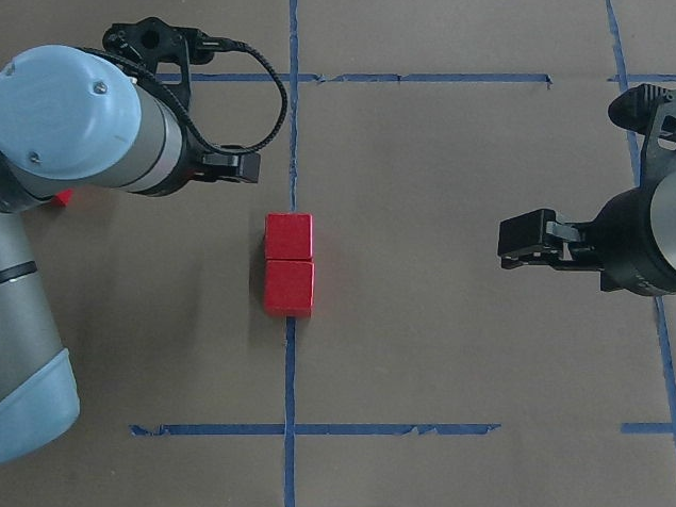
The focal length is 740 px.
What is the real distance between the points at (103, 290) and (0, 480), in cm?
20.7
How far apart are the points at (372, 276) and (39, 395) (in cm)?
43.1
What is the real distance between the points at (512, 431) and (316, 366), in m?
0.210
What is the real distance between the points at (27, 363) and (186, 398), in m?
0.339
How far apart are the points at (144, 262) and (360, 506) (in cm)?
33.7
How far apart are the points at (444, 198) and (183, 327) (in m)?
0.322
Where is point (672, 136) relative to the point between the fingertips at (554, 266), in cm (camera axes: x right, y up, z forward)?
3.5, 10.5, -13.3
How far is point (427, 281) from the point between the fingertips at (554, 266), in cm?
20.4
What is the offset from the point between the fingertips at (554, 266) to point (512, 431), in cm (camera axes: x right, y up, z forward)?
0.0, -18.5, 12.9
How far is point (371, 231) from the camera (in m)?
0.831
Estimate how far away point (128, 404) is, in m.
0.764
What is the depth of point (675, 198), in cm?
43.9
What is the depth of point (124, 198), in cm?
84.6
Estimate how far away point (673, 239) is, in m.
0.439
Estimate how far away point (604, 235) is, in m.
0.503
